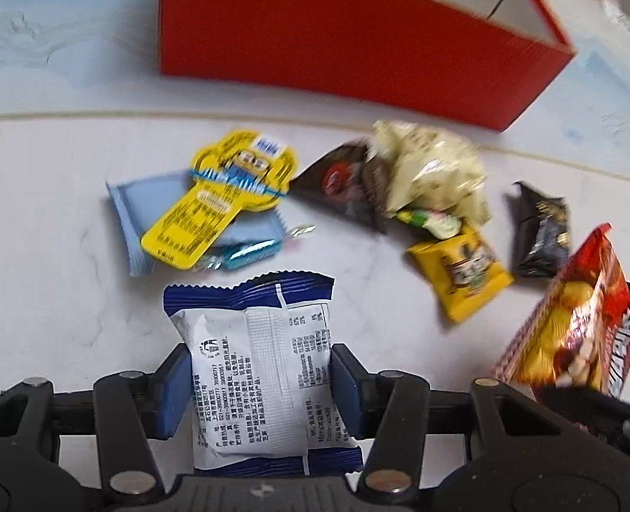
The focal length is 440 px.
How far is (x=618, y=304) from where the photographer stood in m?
0.174

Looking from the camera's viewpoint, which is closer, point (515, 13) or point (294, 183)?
point (294, 183)

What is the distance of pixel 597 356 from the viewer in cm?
15.4

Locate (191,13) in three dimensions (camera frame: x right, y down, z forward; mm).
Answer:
(-69, -142, 220)

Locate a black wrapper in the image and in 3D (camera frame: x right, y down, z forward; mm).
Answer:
(540, 232), at (163, -16, 284)

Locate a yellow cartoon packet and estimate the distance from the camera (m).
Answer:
(220, 194), 0.214 m

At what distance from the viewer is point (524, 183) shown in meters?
0.303

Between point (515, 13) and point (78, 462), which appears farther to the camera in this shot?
point (515, 13)

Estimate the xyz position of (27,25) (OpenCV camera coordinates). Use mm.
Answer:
(-222, -185, 255)

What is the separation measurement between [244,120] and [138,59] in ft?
0.306

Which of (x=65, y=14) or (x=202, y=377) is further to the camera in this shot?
(x=65, y=14)

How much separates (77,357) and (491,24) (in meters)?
0.304

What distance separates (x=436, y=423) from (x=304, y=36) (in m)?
0.230

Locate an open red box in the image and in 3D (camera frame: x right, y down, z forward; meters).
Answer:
[342,36], at (0.020, -0.134, 0.246)

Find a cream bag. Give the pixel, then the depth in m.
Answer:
(429,170), 0.249 m

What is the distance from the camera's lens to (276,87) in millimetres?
292

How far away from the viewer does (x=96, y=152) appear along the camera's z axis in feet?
0.775

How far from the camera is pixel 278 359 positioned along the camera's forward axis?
0.483 ft

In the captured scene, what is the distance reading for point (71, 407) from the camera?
8.6 centimetres

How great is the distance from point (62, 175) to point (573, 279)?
0.905 ft

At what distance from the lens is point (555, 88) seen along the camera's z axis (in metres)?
0.418

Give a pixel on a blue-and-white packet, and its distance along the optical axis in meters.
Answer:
[261, 374], 0.144 meters

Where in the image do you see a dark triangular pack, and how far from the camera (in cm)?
[342, 188], 24.5 cm
